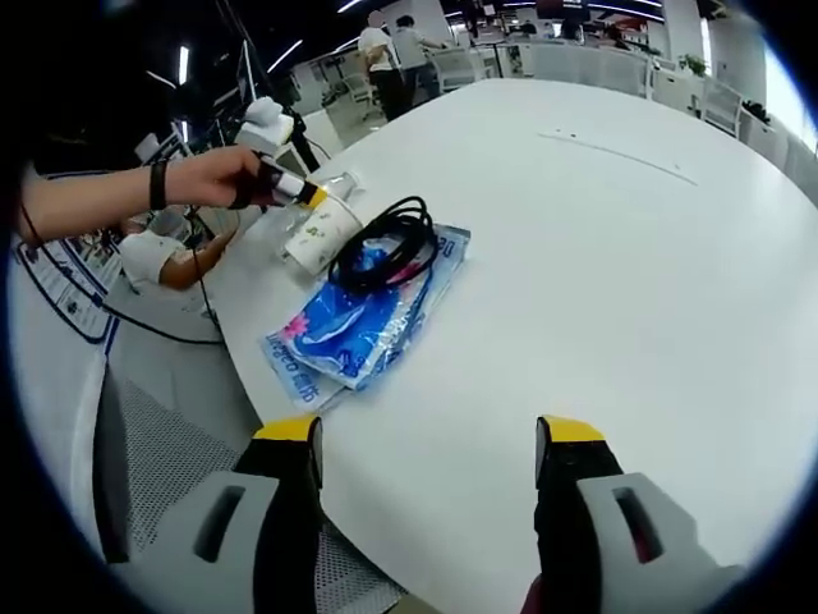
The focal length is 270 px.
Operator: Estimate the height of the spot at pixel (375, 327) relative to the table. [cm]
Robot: About 1.6 cm.
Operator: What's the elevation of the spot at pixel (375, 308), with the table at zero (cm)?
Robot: About 1.8 cm.
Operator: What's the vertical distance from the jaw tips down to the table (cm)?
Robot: About 5.0 cm.
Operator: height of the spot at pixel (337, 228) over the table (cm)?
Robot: About 3.9 cm.
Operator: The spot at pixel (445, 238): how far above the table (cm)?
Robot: About 2.3 cm.
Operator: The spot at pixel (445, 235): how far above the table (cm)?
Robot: About 2.5 cm.
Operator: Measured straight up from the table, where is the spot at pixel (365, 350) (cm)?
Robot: About 1.6 cm.
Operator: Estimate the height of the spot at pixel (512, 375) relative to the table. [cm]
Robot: About 0.0 cm.
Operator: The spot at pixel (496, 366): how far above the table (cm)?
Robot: About 0.0 cm.
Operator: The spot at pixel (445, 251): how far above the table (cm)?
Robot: About 1.7 cm.
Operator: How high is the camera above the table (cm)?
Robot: About 18.2 cm.
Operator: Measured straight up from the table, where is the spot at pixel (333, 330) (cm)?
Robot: About 3.2 cm.
